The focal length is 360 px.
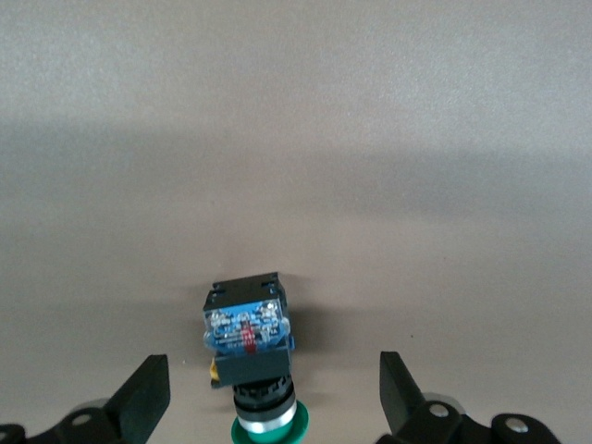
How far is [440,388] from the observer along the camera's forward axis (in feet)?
0.66

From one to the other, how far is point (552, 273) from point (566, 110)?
83 millimetres

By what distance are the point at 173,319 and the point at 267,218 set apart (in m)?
0.07

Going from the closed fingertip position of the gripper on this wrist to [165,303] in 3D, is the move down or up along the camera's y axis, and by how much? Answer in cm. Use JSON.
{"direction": "up", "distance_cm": 2.5}

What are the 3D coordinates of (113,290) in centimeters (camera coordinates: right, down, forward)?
(-8.7, 3.0, 16.7)

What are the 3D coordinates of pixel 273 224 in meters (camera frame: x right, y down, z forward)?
(-0.012, -0.001, 0.166)

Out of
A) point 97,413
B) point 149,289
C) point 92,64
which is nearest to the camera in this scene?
point 97,413

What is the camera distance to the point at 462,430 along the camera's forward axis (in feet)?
0.32

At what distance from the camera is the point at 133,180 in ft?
0.51

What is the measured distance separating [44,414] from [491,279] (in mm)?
240

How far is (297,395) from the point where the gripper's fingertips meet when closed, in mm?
44

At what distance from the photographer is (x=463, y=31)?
0.494ft

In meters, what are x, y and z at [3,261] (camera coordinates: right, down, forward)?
(-0.131, 0.016, 0.158)

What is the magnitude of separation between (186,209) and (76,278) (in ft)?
0.20

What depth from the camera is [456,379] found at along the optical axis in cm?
20.1

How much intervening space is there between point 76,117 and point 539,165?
209mm

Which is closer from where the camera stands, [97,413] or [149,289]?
[97,413]

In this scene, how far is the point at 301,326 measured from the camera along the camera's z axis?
183mm

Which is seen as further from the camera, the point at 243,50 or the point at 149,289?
the point at 149,289

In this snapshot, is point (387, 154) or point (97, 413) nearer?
point (97, 413)

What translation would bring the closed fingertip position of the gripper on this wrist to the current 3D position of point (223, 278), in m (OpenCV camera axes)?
(-0.026, -0.037, 0.008)

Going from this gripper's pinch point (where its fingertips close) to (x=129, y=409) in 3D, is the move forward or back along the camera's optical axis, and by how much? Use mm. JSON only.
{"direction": "back", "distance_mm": 48}

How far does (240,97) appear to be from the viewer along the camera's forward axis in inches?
5.88

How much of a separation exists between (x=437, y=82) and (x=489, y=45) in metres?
0.03

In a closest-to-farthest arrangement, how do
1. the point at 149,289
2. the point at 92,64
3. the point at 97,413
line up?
1. the point at 97,413
2. the point at 92,64
3. the point at 149,289

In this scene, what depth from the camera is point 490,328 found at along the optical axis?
0.19m

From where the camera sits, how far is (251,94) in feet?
0.49
